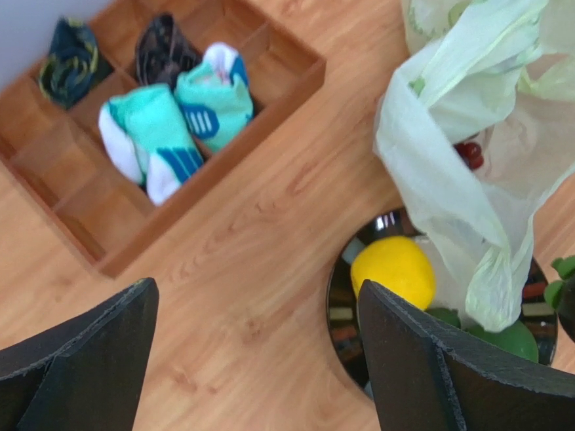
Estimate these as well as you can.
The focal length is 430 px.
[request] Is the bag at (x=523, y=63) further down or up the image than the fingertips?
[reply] In the image, the bag at (x=523, y=63) appears further up.
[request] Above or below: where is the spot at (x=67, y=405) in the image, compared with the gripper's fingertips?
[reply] In the image, the spot at (x=67, y=405) is below the gripper's fingertips.
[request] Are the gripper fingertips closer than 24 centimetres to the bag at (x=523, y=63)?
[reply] No
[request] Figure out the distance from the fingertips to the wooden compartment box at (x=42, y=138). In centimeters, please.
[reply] Estimated at 44.7 centimetres.
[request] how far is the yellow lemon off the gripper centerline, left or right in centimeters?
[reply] Looks like 12.0 centimetres to the right.
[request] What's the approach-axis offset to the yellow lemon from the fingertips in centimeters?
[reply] 15.1 centimetres along the approach axis.
